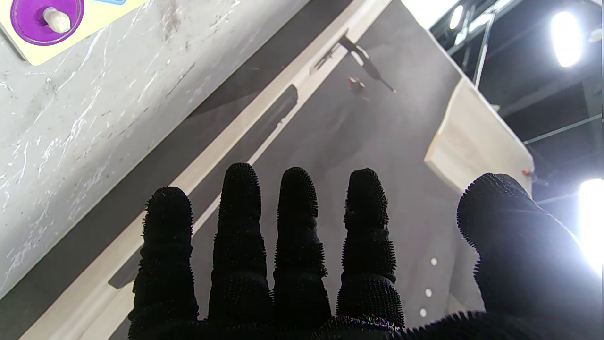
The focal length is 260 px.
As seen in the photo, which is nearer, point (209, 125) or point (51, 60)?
point (51, 60)

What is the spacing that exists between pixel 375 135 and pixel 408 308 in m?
0.484

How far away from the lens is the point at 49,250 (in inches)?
15.70

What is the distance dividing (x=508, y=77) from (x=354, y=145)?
142.94 inches

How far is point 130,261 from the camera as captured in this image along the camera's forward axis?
443 mm

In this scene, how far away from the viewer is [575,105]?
280.1 centimetres

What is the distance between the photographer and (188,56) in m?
0.384

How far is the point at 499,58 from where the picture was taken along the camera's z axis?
322.2cm

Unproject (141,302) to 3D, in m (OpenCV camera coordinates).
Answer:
(-0.051, 0.043, 0.084)

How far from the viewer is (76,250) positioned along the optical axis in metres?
0.415

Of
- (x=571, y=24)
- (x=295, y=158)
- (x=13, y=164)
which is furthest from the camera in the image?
(x=571, y=24)

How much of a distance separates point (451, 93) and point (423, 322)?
2.698 feet

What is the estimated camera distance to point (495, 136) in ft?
3.499

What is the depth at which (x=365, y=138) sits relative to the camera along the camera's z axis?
0.772 metres

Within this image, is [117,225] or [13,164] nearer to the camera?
[13,164]

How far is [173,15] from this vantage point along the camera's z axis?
287 millimetres

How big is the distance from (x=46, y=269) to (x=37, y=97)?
332mm

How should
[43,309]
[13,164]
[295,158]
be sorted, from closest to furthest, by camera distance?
[13,164] → [43,309] → [295,158]

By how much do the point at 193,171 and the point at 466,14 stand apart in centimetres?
413.9

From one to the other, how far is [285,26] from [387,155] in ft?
1.613

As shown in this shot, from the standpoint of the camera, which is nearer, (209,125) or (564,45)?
(209,125)

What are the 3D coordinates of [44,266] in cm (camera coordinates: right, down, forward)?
(-39.3, 14.4, 39.2)

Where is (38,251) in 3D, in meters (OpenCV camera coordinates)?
(-0.383, 0.116, 0.373)
